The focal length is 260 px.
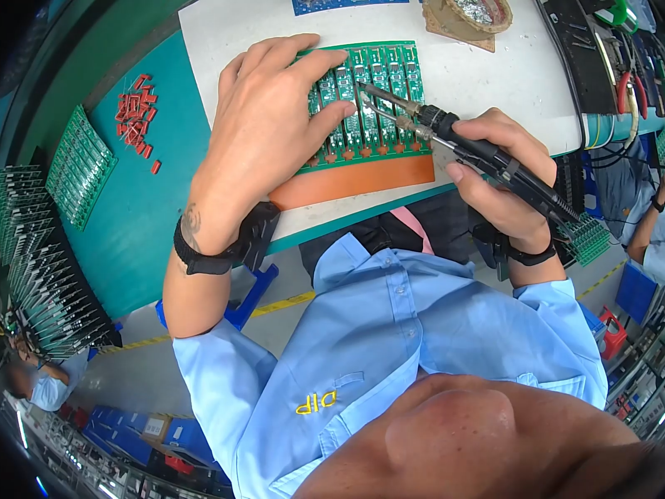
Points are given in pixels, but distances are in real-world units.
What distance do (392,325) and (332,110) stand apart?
0.27 metres

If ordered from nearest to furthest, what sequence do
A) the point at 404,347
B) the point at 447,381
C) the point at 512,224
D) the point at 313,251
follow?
the point at 447,381 < the point at 512,224 < the point at 404,347 < the point at 313,251

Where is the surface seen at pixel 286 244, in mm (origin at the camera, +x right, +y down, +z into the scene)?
(-53, -5, 287)

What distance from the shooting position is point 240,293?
110.3 cm

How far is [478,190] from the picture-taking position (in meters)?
0.16

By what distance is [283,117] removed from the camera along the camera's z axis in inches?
5.88

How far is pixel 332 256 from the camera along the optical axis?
0.47 m

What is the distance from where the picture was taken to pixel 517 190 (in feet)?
0.48

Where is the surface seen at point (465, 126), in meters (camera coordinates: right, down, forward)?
(0.090, -0.085, 0.144)

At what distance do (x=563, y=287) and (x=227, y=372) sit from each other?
456 millimetres

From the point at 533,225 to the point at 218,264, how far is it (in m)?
0.28

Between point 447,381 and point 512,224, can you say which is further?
point 512,224

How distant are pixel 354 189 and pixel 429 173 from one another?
82mm

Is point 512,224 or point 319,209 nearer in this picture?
point 512,224

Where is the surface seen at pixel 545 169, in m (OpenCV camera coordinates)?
(0.154, -0.058, 0.131)

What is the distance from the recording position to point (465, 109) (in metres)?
0.21

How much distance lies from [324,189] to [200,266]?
0.14 meters

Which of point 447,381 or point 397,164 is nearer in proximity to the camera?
point 447,381

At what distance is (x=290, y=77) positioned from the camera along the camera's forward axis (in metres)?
0.14

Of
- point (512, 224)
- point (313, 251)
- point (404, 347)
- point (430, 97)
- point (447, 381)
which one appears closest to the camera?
point (447, 381)

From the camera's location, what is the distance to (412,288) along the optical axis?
1.181ft

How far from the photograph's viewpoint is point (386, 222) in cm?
51.9

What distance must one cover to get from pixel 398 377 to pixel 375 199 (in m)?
0.17
